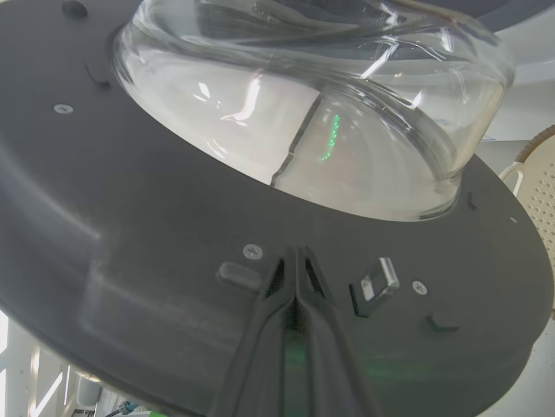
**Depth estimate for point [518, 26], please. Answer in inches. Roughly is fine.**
11 in

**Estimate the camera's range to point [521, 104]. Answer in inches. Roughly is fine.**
15 in

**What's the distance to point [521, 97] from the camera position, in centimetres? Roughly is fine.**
37 cm

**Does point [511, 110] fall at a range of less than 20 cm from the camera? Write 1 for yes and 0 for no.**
0

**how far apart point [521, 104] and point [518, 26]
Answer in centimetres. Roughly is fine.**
17 cm

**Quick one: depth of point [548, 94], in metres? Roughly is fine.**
0.34 m

